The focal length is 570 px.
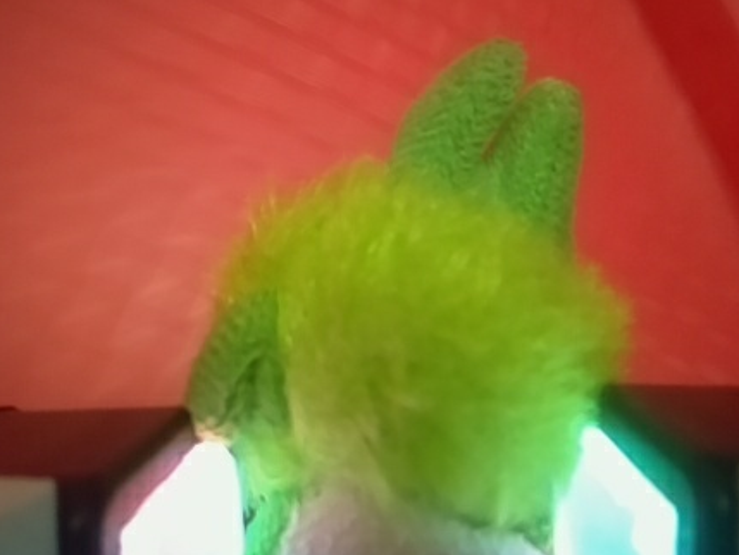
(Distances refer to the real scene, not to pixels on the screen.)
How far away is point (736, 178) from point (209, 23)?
113mm

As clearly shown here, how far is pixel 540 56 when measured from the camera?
11.6 centimetres

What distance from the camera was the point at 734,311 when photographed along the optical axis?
0.111m

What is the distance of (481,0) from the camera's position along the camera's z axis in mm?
118

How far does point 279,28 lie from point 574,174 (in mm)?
65

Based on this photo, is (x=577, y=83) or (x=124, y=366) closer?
(x=124, y=366)

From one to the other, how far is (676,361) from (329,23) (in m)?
0.094

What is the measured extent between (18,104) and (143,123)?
0.89 inches

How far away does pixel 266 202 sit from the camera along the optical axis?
0.333ft

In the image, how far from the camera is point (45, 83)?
9.9cm

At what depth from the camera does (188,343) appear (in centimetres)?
9.4

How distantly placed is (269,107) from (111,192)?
3.2cm

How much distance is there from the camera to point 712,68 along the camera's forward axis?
0.113 meters

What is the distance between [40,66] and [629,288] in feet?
0.387

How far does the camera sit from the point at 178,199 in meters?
0.099

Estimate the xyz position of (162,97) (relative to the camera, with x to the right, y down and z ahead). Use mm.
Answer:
(-38, -33, 102)

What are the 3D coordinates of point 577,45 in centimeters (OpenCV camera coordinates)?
(4.5, -5.0, 11.8)

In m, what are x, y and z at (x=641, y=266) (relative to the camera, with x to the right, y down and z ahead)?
(0.053, -0.002, 0.110)

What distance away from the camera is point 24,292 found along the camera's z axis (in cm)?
9.2

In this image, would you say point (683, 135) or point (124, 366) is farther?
point (683, 135)
